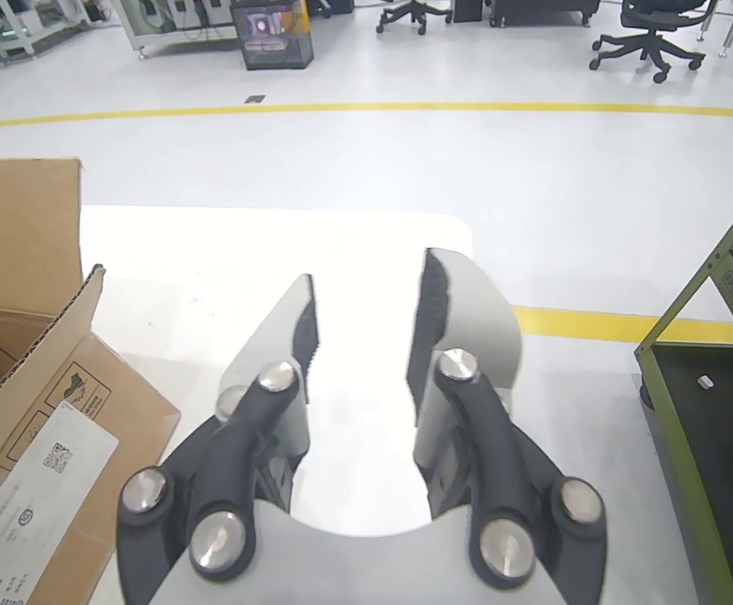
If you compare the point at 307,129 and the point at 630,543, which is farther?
the point at 307,129

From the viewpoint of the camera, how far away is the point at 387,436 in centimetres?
31.3

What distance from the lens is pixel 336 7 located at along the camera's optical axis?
2.75 meters

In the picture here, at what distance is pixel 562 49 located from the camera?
1.99 metres

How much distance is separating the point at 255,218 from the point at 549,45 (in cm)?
239.5

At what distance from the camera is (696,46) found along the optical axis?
1.88m

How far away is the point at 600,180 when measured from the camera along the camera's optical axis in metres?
1.33

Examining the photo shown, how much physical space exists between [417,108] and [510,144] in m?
0.49

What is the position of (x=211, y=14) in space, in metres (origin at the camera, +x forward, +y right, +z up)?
(2.389, -1.048, 1.909)

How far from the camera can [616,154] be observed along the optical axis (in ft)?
4.64

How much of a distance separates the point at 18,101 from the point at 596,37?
11.757 feet

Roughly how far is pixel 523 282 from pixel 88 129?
7.316ft

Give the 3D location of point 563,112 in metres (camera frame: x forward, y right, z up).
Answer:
(1.608, 0.865, 0.839)

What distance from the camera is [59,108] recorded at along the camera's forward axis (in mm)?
2108

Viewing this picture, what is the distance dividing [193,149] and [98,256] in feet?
4.67

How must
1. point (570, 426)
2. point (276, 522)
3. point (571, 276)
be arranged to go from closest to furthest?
1. point (276, 522)
2. point (570, 426)
3. point (571, 276)

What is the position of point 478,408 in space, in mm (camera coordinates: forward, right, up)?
(78, 22, -22)

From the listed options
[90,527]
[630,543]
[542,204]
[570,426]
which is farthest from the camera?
[542,204]

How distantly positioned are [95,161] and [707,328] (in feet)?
7.80

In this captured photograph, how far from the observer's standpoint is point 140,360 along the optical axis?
0.38 m

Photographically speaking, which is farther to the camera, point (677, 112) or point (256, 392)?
point (677, 112)

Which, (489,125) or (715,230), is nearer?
(715,230)

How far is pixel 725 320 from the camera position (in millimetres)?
961
